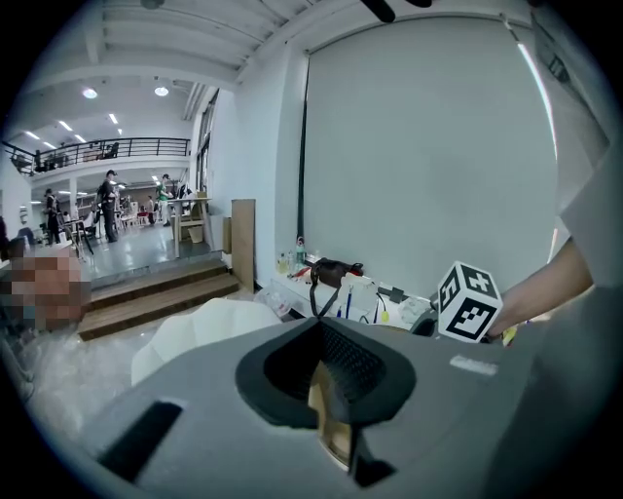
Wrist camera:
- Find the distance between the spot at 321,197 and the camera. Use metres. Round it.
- 1.1 m
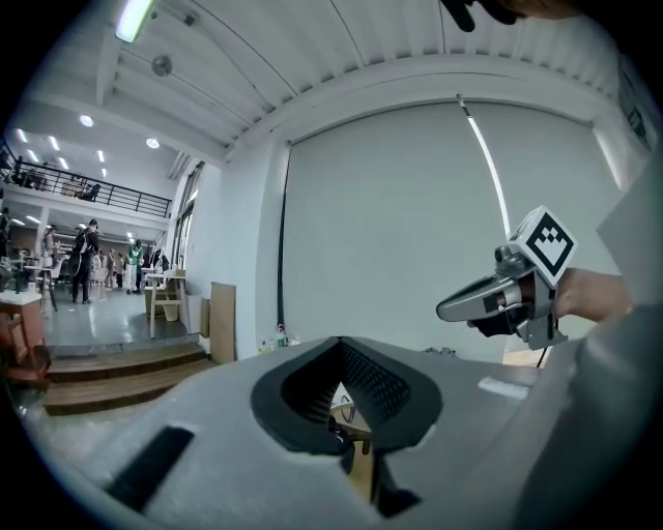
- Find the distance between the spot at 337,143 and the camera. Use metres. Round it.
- 1.2 m
